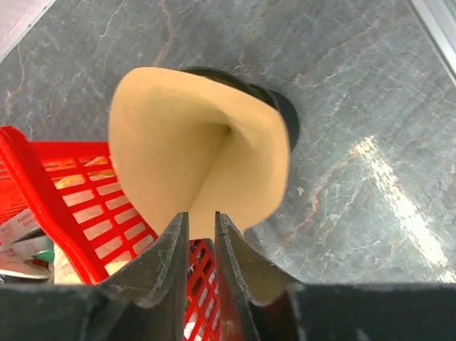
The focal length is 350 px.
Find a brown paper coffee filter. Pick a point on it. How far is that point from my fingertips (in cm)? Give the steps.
Where the fingertips would meet: pixel (200, 220), depth ≈ 14.9 cm
Brown paper coffee filter: pixel (198, 141), depth ≈ 25.5 cm
Forward = object depth - fingertip depth = 25.5 - 14.9 = 10.6 cm
Right of the fingertips ≈ -0.3 cm
Down from the fingertips ≈ -4.4 cm
Straight-line distance = √(forward² + right² + down²) = √(10.6² + (-0.3)² + (-4.4)²) = 11.5 cm
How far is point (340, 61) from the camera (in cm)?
37.2
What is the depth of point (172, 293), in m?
0.070
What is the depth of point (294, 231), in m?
0.431
